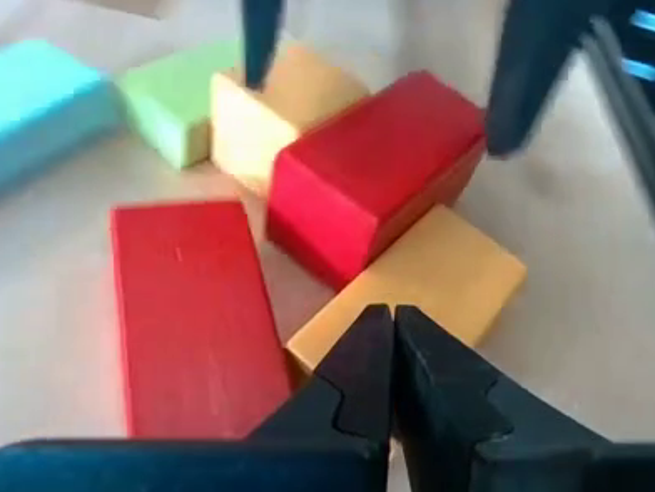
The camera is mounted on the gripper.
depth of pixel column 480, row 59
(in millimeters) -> Roughly 209mm
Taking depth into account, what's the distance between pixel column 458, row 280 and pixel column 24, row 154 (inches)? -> Roughly 4.1in
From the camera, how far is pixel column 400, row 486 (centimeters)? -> Roughly 10.2cm
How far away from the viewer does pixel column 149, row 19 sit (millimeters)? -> Roughly 177mm
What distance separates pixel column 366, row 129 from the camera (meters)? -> Roughly 0.121m
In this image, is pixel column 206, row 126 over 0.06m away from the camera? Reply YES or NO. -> YES
